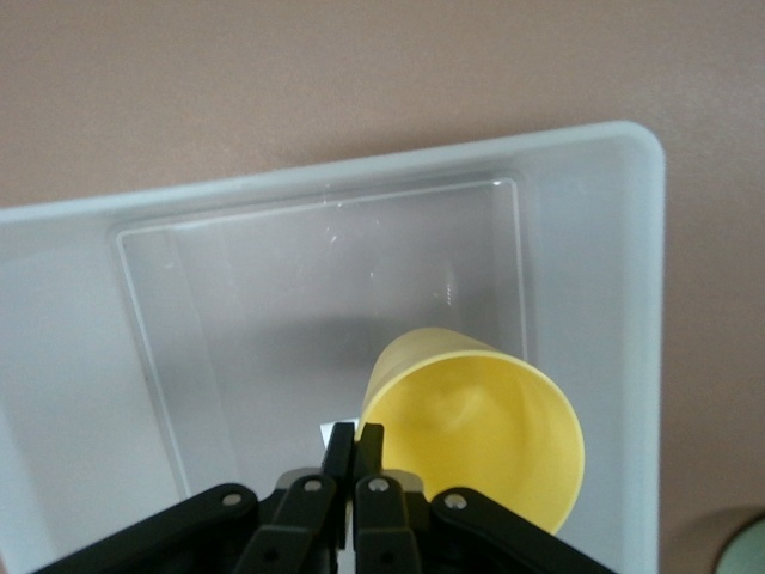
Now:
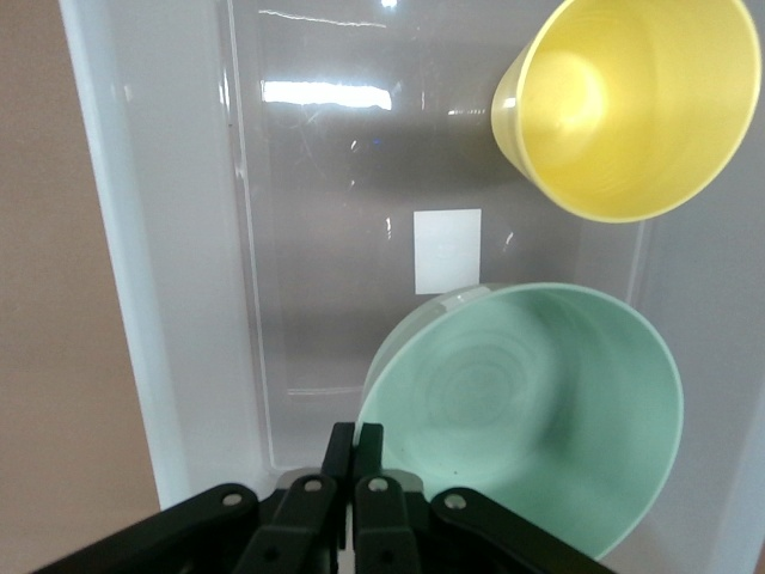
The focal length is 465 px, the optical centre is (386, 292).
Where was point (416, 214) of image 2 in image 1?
[322, 427]
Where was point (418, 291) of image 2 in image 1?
hidden
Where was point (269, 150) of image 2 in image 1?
[183, 394]
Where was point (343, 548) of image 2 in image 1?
moved
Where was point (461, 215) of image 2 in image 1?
hidden
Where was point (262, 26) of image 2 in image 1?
[160, 301]
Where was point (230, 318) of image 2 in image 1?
hidden
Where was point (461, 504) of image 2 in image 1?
on the gripper
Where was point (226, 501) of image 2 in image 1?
on the gripper
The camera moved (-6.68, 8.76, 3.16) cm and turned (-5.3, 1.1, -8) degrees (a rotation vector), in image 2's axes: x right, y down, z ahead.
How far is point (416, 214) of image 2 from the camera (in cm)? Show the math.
Same point in image 1: (322, 427)
Lens distortion: small
Corrected for the turn = (322, 427) rotated by (5.3, -1.1, 8) degrees = (299, 371)
Parallax in y = 371 - 214 = 157 px
Pixels from centre = 371 - 292 = 79 px
Depth = (focal length · move down - pixels from centre · move ahead) / parallax = (465 · 8.76 - 79 · 3.16) / 157 = (4073.4 - 249.64) / 157 = 3823.76 / 157 = 24.4 cm
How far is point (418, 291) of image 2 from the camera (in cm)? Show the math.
Same point in image 1: hidden, so can't triangulate
Depth by eye ≈ 25.6 cm
